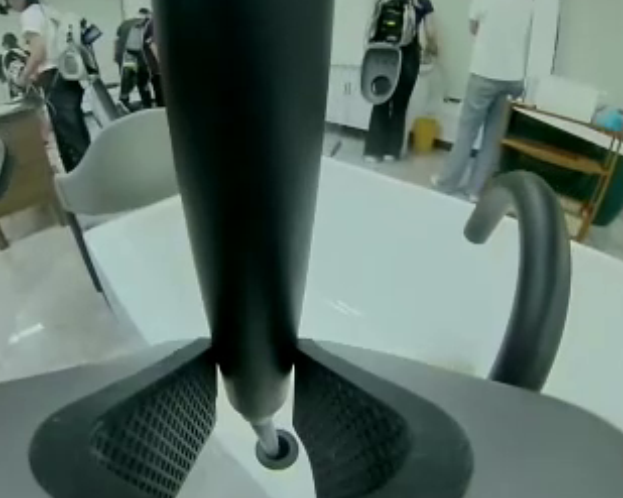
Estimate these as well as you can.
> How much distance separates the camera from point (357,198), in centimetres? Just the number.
90.3
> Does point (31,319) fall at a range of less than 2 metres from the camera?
yes
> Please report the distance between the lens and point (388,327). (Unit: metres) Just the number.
0.912
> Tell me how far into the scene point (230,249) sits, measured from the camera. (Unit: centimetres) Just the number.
6.0
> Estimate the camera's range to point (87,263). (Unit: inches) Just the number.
40.9
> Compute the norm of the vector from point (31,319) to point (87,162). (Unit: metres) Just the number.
0.908
